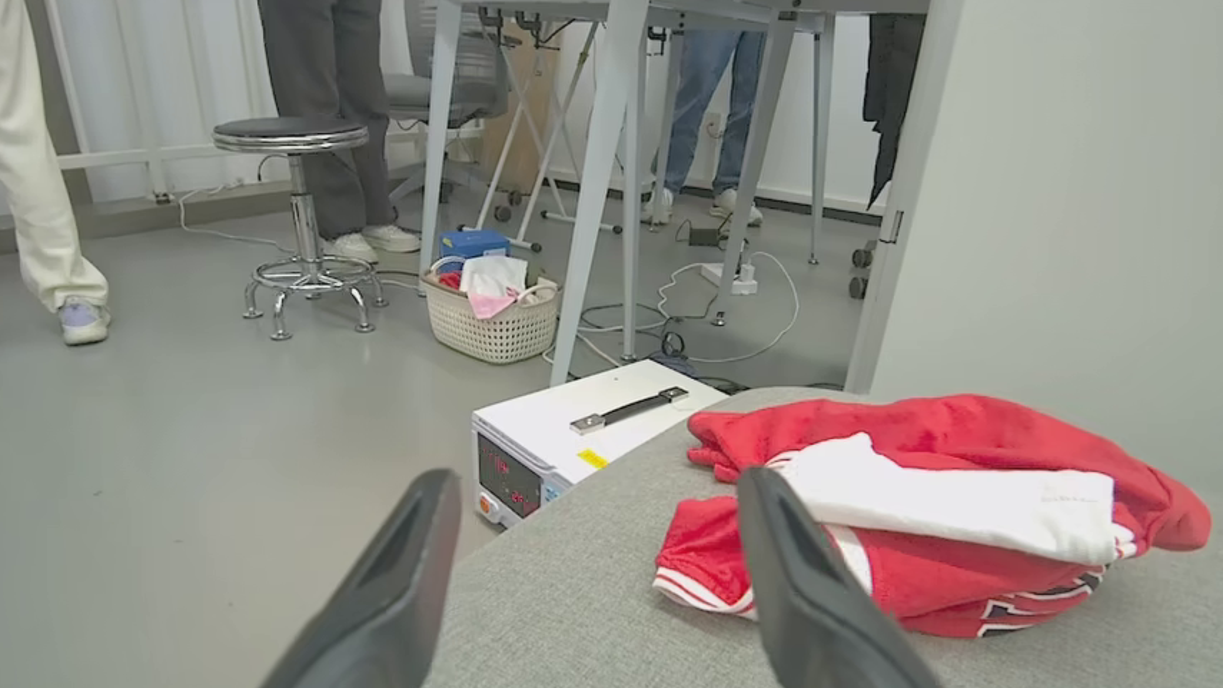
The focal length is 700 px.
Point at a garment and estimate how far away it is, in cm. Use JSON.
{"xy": [344, 72], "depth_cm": 203.6}
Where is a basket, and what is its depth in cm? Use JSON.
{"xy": [515, 333], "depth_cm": 149.4}
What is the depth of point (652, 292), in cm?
205.0
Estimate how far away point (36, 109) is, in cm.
134.7
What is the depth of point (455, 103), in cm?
253.5
